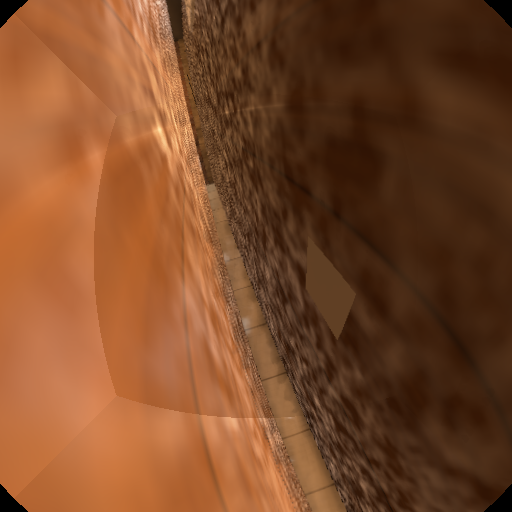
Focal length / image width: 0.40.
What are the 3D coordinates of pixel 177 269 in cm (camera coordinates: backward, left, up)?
(-16.1, 6.4, -1.1)

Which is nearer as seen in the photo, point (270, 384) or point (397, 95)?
point (397, 95)

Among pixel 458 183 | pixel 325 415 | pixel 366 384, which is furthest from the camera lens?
pixel 325 415

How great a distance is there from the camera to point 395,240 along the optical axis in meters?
0.14

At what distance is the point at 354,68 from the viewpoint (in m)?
0.10

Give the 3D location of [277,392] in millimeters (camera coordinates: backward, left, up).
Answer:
(-1054, -130, -824)

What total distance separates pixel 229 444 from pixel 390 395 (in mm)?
192

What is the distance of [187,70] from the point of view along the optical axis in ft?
7.71

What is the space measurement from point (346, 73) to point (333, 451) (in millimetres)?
944

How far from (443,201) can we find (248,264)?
1.42 m

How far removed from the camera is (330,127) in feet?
0.55

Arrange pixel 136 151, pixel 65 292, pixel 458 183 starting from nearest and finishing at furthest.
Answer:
pixel 65 292 < pixel 458 183 < pixel 136 151

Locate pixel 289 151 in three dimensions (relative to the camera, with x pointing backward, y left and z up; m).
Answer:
(-0.276, -0.049, 0.154)

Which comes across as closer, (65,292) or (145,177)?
(65,292)

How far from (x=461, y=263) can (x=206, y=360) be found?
197 millimetres

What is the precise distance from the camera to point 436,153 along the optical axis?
0.08 meters

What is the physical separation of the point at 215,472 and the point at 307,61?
332 millimetres

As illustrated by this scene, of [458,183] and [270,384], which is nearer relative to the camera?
[458,183]

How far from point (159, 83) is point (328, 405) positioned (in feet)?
2.66

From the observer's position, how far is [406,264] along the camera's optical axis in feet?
0.43

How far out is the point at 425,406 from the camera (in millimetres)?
110

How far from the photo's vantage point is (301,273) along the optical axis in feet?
1.30

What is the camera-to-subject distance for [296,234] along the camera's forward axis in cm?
36.2
